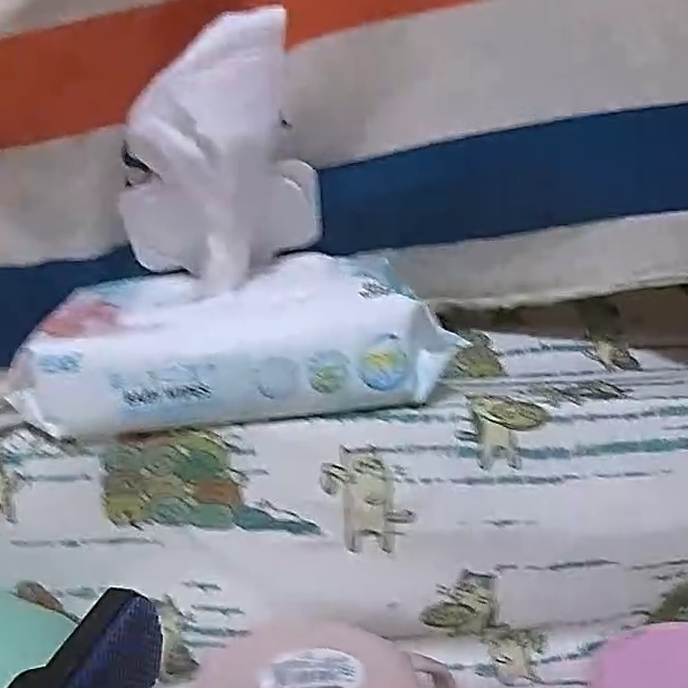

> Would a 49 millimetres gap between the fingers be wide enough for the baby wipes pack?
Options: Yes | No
No
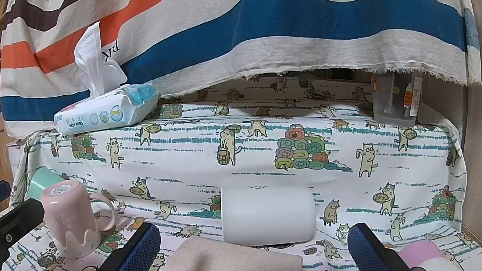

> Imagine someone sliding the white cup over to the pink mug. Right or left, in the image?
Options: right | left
left
